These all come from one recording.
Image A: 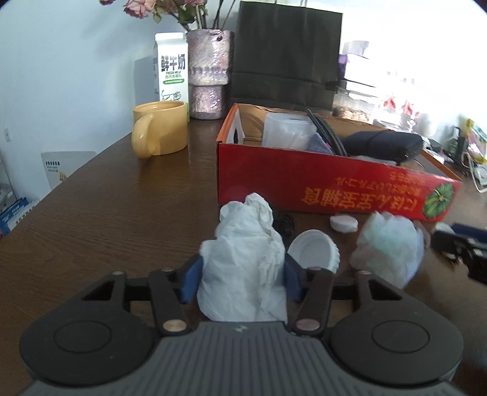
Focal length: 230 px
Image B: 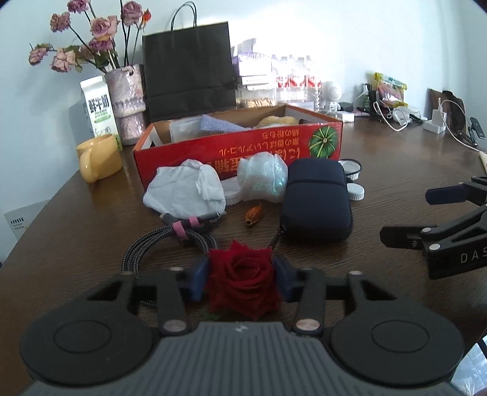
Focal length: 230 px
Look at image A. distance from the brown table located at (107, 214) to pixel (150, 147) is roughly 144 mm
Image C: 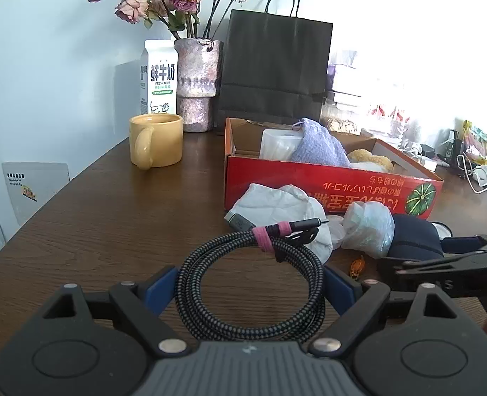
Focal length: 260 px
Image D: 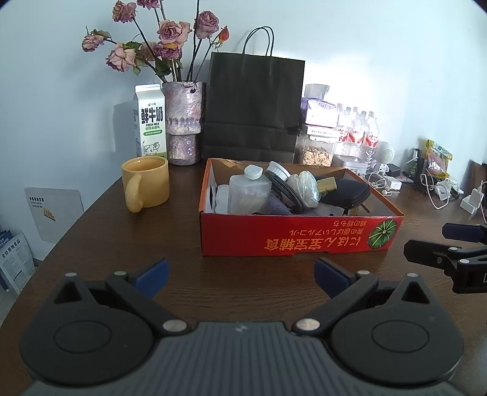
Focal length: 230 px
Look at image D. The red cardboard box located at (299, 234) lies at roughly 302 mm from the camera.
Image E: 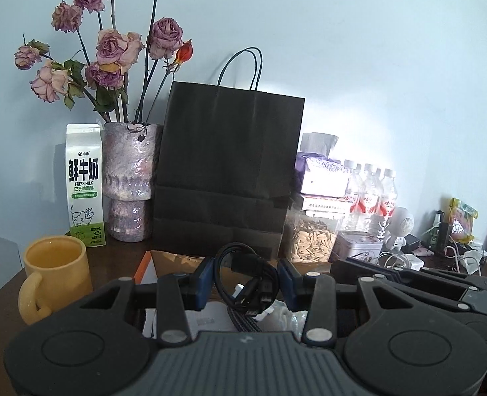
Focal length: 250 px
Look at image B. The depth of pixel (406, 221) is 214 mm.
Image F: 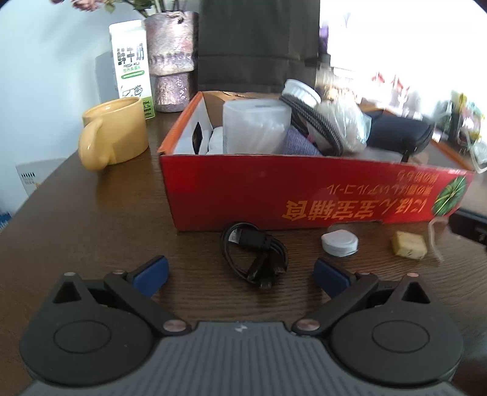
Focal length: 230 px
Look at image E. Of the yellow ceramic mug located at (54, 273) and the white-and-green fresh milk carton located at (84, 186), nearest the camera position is the yellow ceramic mug.
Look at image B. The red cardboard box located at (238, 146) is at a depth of 311 mm.
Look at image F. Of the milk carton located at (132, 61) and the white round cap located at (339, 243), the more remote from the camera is the milk carton.
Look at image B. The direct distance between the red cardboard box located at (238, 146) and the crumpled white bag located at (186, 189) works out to 98 mm.
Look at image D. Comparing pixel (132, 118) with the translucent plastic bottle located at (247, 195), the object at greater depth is pixel (132, 118).
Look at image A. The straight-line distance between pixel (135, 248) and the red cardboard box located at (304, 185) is 170 mm.
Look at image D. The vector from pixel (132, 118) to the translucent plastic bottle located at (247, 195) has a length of 567 mm.
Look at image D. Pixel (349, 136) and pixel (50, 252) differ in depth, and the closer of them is pixel (50, 252).
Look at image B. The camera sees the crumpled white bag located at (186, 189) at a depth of 265 mm.
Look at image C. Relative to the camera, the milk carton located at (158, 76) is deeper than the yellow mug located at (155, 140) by 128 mm.
